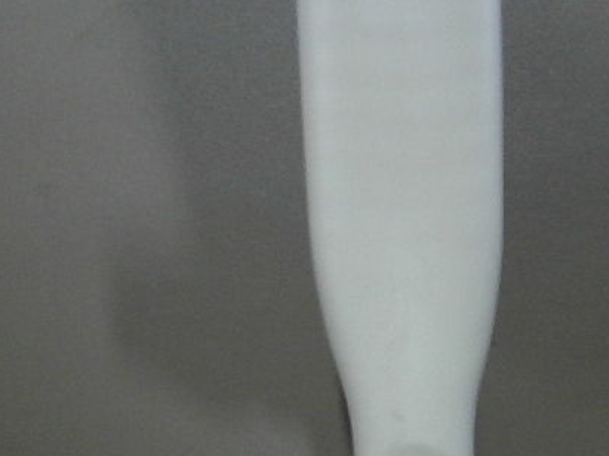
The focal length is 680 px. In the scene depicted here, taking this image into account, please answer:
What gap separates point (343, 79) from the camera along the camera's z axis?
0.434 feet

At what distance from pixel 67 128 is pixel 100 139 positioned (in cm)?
1.1

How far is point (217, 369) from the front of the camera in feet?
0.698

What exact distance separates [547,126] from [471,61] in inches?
3.01

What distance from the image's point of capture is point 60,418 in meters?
0.220

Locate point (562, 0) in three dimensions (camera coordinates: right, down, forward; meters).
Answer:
(0.075, -0.066, 0.195)

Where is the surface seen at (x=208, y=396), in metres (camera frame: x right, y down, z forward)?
(-0.030, 0.052, 0.214)

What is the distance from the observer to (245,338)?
0.211 m

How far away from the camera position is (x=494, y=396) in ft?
0.666

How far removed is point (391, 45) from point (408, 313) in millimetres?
51

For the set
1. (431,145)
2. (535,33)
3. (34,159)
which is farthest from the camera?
(34,159)

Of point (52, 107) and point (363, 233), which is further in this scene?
point (52, 107)

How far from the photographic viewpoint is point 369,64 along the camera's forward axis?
5.14 inches

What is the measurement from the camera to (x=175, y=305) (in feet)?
0.700

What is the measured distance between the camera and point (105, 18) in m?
0.212

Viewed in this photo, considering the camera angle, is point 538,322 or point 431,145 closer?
point 431,145

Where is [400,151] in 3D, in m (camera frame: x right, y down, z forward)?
(0.018, -0.015, 0.130)

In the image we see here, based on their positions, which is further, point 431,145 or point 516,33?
point 516,33

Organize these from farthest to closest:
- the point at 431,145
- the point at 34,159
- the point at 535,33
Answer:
the point at 34,159
the point at 535,33
the point at 431,145

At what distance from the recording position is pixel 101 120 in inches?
8.40

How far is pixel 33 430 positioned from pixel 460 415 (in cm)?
14.8

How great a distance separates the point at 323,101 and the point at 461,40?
2.9cm

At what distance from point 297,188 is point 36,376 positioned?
0.101 meters
